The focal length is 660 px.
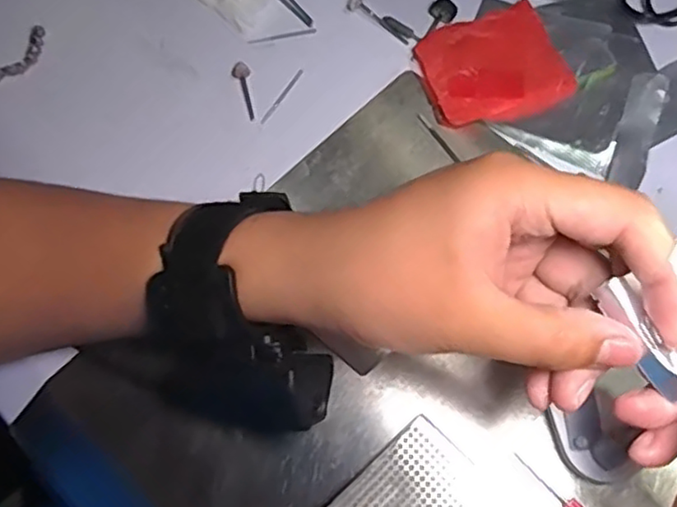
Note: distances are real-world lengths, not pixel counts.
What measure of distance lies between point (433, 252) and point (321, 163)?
0.550 feet

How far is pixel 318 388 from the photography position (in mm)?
292

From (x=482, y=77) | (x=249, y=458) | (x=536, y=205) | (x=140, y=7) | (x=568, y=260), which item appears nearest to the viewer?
(x=536, y=205)

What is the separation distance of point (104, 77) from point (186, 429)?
0.229 metres

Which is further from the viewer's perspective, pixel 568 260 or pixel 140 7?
pixel 140 7

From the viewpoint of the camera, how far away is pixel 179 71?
1.375 feet

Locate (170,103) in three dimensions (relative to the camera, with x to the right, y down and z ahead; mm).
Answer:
(-101, -91, 412)

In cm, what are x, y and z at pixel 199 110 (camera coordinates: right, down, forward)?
(-8.2, -8.6, 40.5)

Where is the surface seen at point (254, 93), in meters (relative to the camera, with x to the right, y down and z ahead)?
(-0.050, -0.098, 0.406)

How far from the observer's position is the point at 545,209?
220 mm

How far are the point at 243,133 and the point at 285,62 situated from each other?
0.055 meters

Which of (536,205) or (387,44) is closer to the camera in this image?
(536,205)

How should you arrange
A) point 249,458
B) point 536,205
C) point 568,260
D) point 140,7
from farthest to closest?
point 140,7 > point 249,458 > point 568,260 > point 536,205

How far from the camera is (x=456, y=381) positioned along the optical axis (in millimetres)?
322

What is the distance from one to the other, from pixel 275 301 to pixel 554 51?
0.246 meters

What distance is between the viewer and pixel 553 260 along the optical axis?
0.830 feet

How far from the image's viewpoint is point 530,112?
0.373 meters

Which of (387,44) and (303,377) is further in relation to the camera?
(387,44)

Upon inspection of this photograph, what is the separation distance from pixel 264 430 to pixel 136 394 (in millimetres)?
69

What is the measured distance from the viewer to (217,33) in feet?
1.394

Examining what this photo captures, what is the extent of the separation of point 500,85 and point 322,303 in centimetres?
20.8

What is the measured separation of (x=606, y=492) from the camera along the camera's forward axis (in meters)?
0.296

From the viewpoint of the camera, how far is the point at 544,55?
38.3cm
